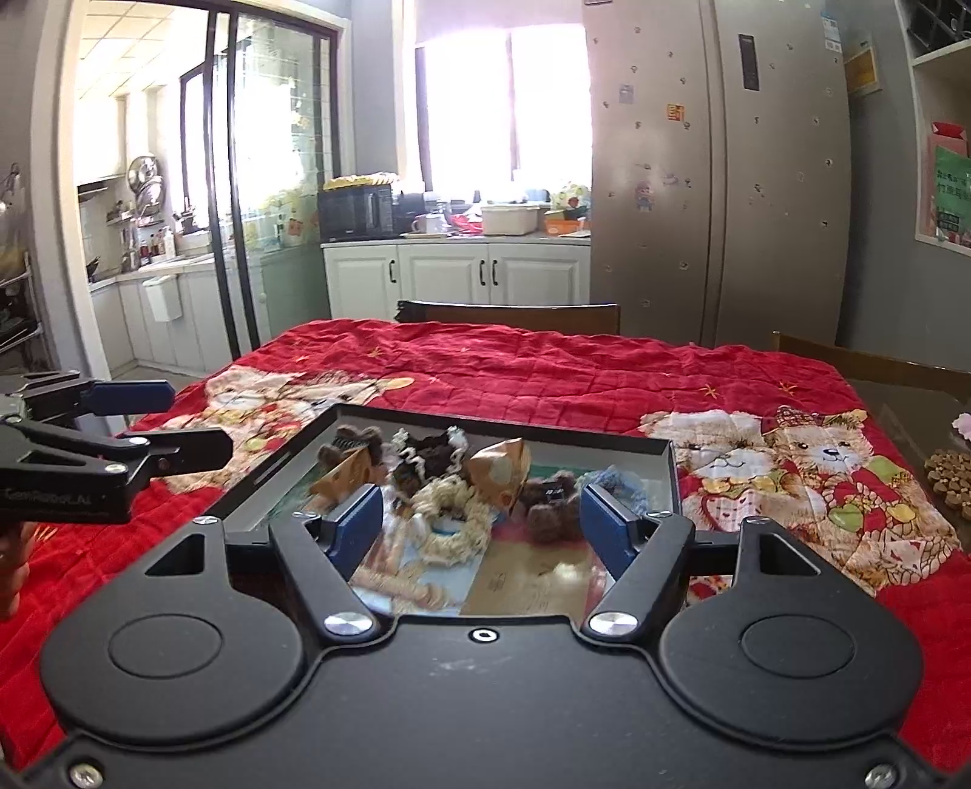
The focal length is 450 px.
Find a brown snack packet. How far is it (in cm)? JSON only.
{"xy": [497, 470], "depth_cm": 31.1}
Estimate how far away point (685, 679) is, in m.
0.042
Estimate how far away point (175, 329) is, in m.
2.550
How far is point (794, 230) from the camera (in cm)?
114.2
